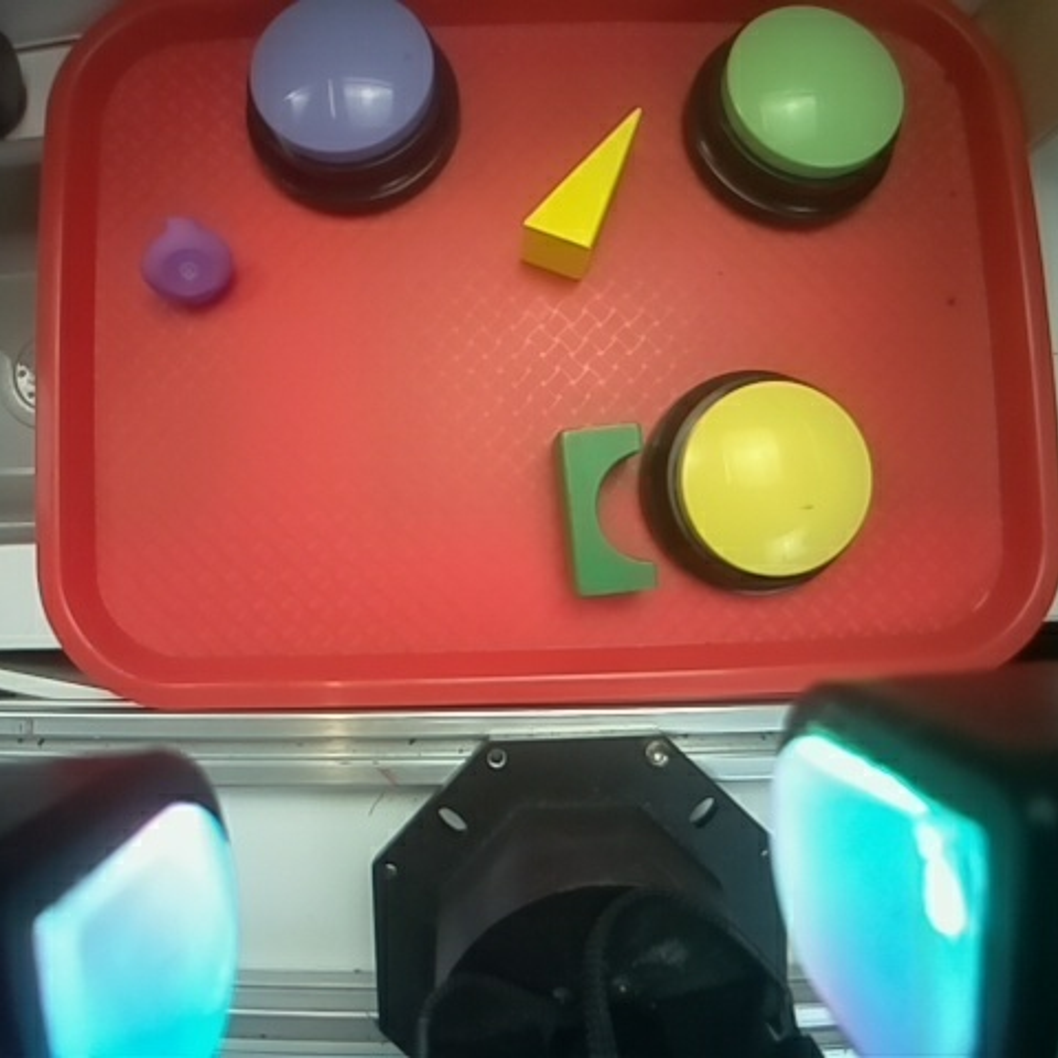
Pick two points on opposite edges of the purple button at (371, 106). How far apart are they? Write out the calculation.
Physical size ≈ 7.8 cm
Endpoints: (250, 106), (455, 106)
Apparent size = 455 − 250 = 205 px
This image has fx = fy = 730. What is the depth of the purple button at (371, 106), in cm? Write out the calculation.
Depth = focal length × physical size ÷ apparent size = 730 × 7.8 ÷ 205 = 27.8 cm
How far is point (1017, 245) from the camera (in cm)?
29.0
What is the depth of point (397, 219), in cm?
29.7
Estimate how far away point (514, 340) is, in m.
0.295
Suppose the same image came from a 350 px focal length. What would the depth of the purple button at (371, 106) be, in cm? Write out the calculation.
Depth = focal length × physical size ÷ apparent size = 350 × 7.8 ÷ 205 = 13.3 cm
